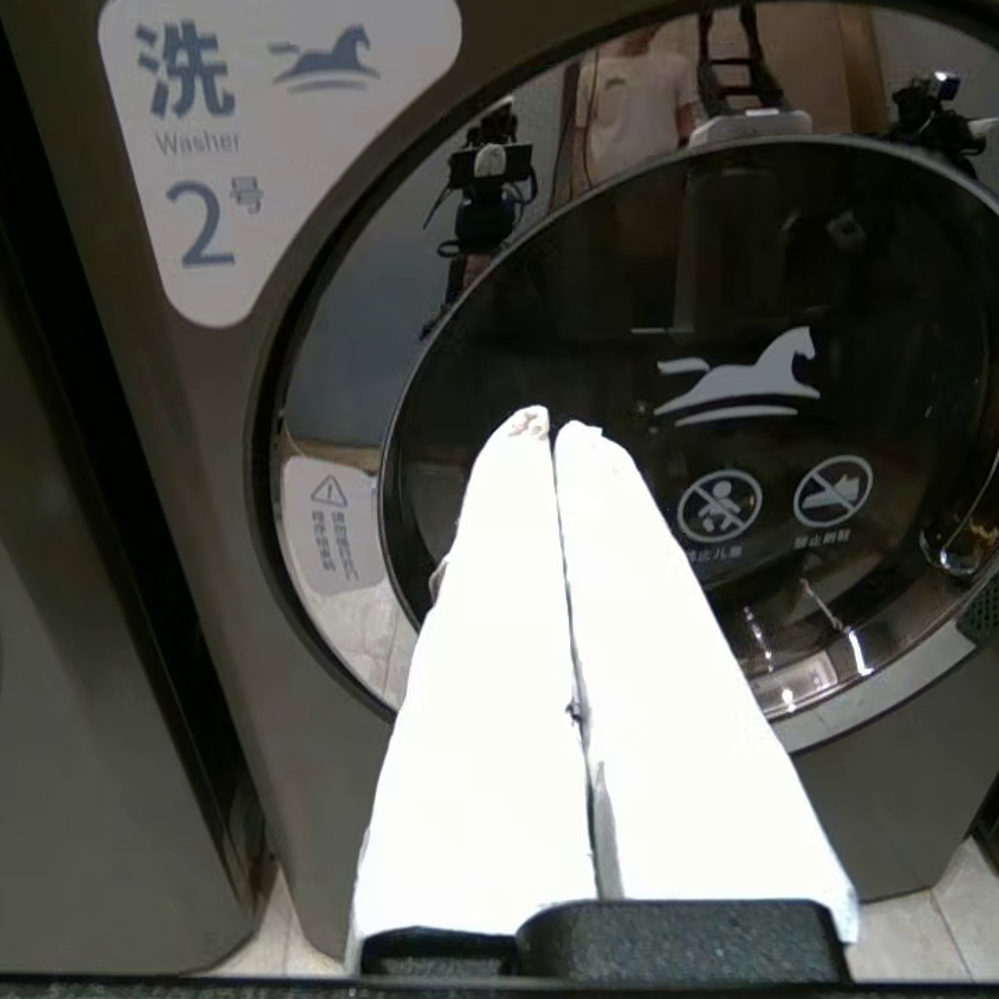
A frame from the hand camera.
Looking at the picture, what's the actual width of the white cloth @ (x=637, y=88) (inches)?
1.8 inches

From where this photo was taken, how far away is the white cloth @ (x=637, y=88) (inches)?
15.6 inches

